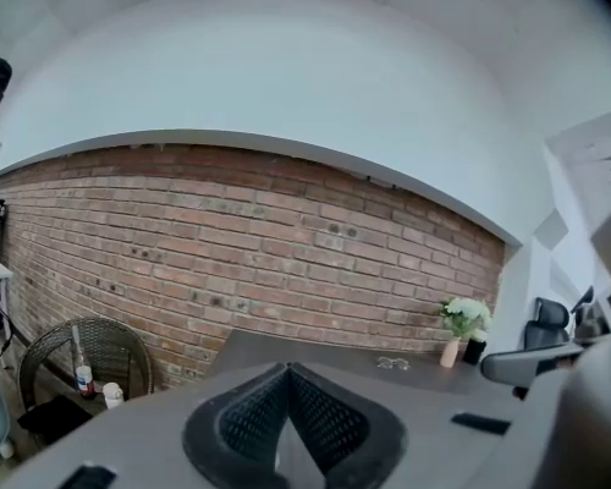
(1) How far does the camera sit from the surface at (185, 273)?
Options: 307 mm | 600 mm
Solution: 600 mm
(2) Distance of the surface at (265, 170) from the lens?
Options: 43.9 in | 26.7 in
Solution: 26.7 in
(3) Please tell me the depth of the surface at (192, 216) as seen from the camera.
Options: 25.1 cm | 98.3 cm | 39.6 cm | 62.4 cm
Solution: 62.4 cm
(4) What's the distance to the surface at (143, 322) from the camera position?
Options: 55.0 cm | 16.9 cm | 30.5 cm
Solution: 55.0 cm
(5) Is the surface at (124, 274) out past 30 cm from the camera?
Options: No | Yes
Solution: Yes
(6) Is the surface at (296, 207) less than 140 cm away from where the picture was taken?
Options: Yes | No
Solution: Yes
